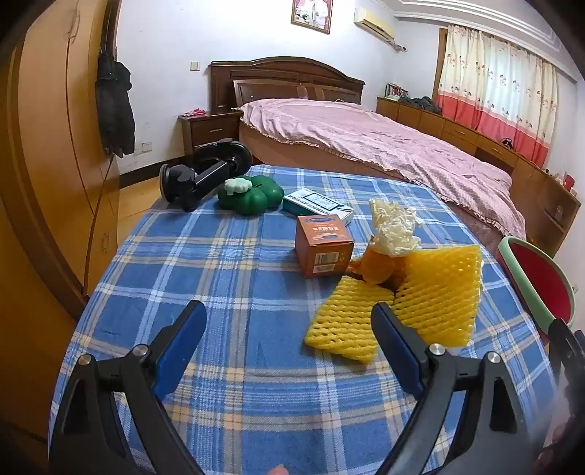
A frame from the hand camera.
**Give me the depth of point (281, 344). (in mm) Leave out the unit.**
164

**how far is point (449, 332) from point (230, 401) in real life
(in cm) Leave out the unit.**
16.2

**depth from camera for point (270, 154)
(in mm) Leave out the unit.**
1406

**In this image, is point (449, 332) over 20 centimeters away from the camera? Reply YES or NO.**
NO.

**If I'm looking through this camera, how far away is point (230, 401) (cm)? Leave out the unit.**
12.3

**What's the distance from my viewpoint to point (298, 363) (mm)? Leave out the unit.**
151

